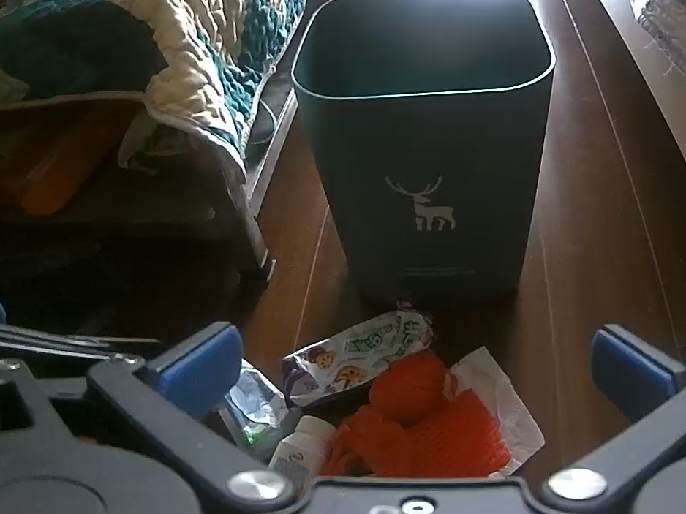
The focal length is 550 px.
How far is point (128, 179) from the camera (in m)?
0.604
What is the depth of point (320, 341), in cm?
55.0
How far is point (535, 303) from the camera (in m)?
0.586
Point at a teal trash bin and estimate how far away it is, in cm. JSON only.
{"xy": [384, 55], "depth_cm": 56.8}
